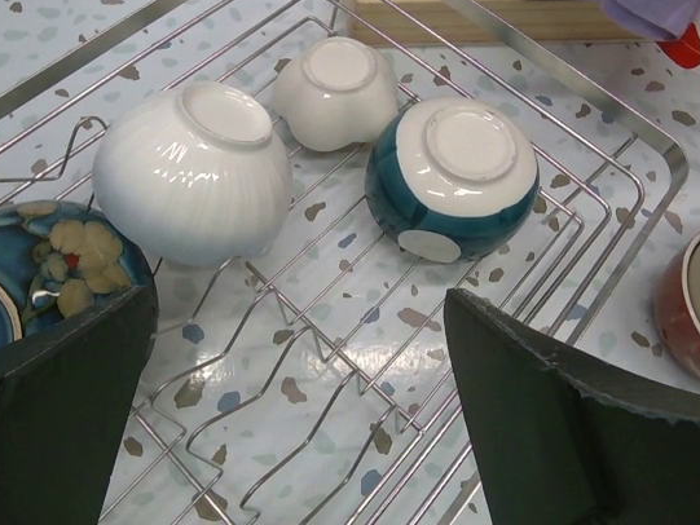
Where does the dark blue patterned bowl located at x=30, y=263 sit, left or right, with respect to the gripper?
Left.

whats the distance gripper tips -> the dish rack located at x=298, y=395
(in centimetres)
Approximately 19.7 centimeters.

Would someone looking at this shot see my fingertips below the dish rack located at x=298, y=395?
No.

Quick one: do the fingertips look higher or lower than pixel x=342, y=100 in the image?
Lower.

